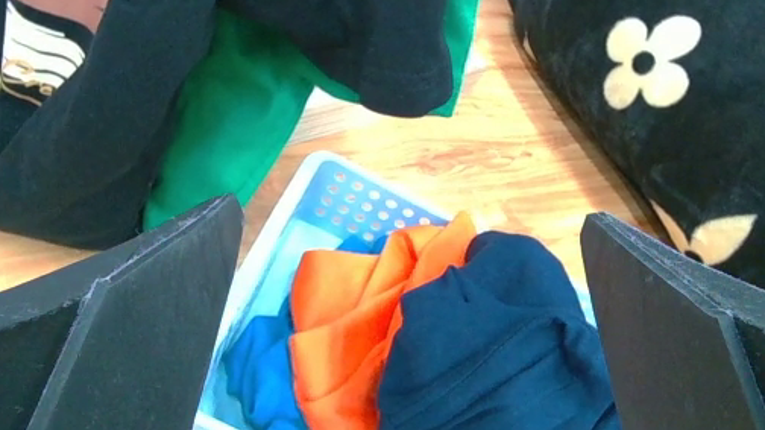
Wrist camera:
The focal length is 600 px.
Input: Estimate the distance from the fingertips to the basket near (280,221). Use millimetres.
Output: 259 mm
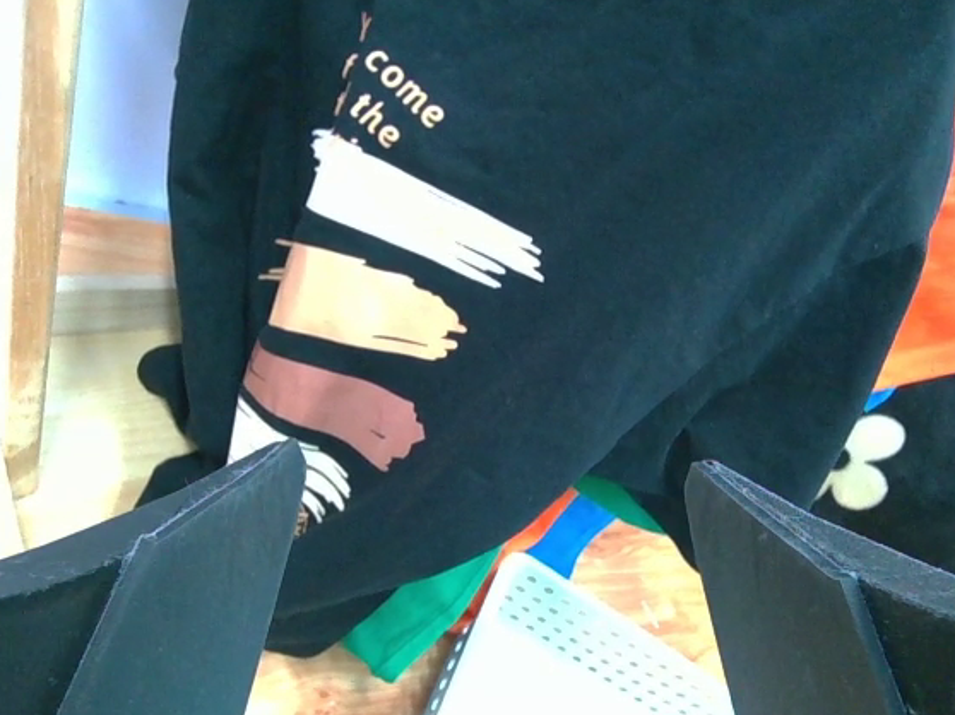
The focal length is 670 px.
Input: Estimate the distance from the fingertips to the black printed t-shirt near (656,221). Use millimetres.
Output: 138 mm
